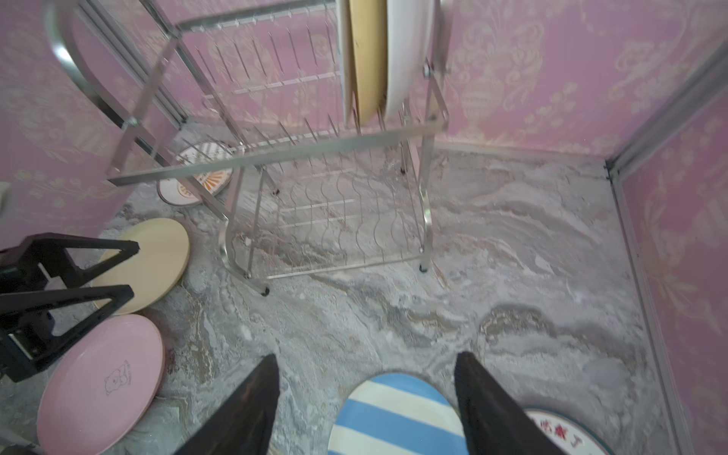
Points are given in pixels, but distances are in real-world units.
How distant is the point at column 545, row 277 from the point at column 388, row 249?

28.8 centimeters.

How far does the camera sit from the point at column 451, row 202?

55.4 centimeters.

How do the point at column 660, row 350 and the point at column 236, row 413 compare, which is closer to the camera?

The point at column 236, row 413.

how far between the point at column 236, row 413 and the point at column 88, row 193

87.7 centimeters.

